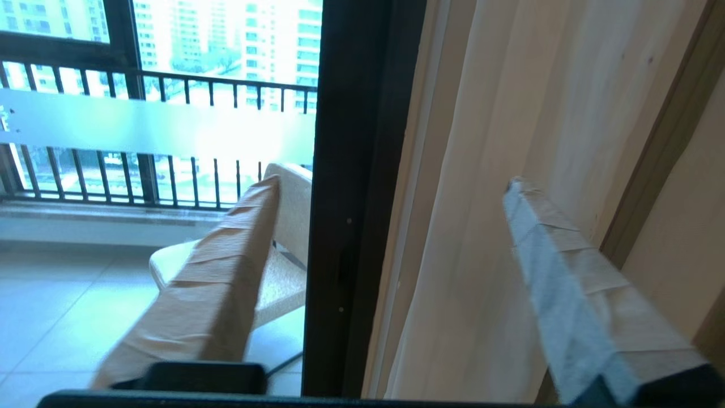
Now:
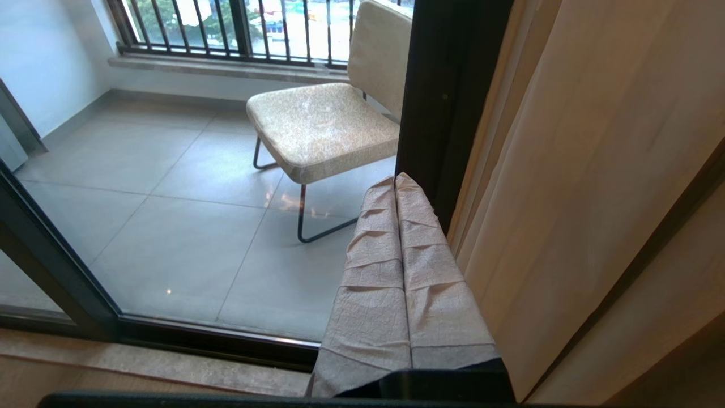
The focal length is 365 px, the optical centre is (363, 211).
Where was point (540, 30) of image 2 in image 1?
[403, 284]
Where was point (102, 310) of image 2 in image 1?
out of view
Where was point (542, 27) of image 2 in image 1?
[404, 283]
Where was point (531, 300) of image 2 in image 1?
out of view
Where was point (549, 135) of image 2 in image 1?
[420, 375]
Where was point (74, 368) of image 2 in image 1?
out of view
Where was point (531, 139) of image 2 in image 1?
[407, 376]
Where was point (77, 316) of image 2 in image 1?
out of view
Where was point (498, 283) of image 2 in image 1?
out of view
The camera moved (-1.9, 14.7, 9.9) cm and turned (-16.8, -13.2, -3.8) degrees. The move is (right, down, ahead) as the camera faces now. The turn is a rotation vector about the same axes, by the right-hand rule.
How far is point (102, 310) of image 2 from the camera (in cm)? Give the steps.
Match in image 1: out of view, so can't triangulate
Depth by eye ≈ 115.8 cm
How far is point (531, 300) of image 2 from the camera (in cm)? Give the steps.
Match in image 1: out of view, so can't triangulate
Depth by eye ≈ 44.0 cm
